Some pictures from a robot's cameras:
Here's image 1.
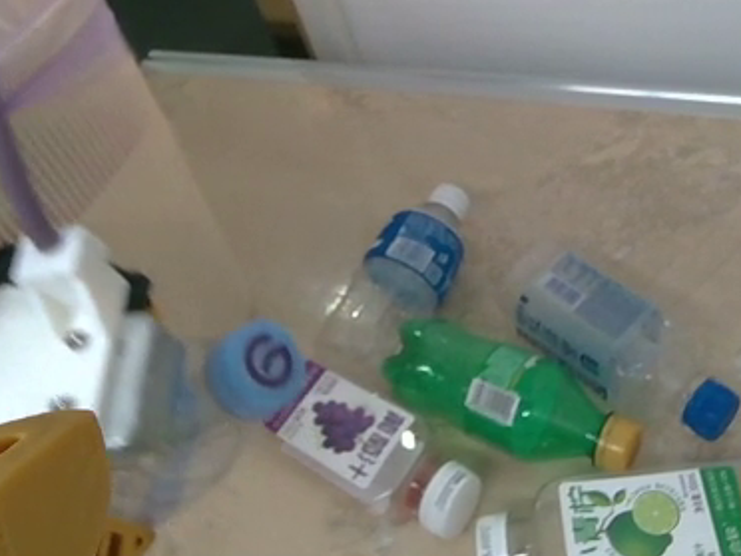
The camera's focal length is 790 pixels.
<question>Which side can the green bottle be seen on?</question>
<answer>right</answer>
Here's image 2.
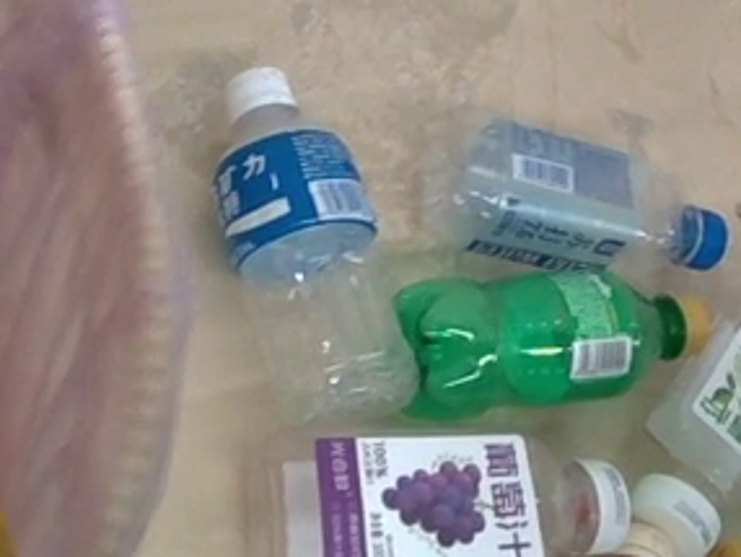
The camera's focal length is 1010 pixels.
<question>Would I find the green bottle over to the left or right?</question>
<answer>right</answer>
